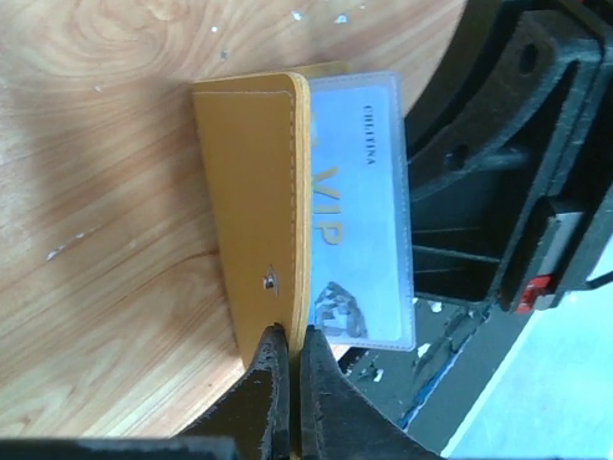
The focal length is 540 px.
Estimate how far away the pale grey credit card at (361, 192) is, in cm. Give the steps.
Actual size ≈ 7.8 cm
Edges: (361, 75), (361, 346)
Size in pixels = 346 − 75 = 271 px
Depth = focal length × actual size / size in pixels = 540 × 7.8 / 271 = 15.5 cm
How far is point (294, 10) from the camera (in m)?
0.203
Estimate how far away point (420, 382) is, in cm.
31.9
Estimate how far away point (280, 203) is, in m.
0.138
